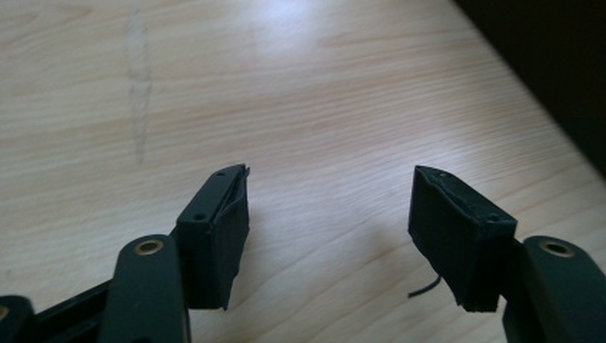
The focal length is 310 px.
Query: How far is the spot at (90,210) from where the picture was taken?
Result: 11.4 cm
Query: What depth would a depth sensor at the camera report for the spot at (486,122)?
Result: 14.1 cm
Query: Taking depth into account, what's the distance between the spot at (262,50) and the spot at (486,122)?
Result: 11.1 cm
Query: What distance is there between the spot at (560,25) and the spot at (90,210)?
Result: 20.1 cm
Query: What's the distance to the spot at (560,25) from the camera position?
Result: 12.7 cm
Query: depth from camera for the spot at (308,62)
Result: 15.0 cm
